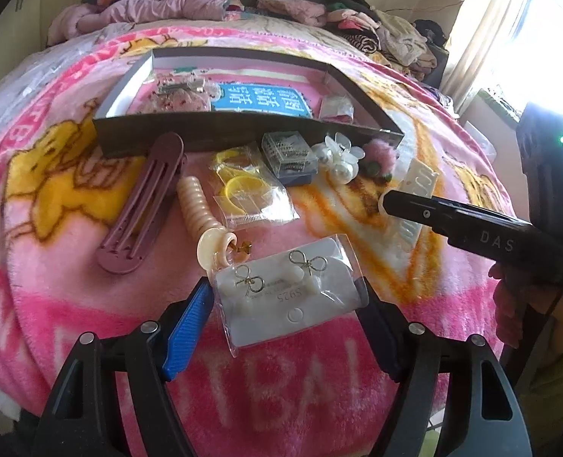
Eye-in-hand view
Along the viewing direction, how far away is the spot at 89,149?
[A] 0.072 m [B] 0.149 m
B
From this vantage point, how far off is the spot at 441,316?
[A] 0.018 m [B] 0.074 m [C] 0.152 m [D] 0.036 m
C
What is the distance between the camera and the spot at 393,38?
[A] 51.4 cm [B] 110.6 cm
B
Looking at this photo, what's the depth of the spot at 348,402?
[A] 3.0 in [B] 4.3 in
B
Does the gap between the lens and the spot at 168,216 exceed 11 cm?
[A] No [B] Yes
B
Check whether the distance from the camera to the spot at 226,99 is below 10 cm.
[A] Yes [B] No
B
